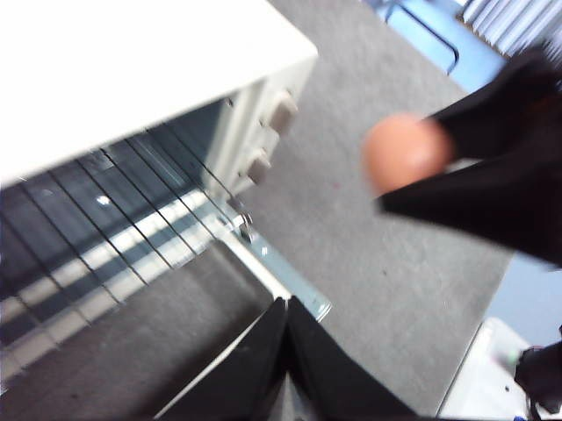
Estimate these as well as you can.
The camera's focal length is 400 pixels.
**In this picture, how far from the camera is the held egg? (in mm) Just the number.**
183

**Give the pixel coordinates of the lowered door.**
column 176, row 325

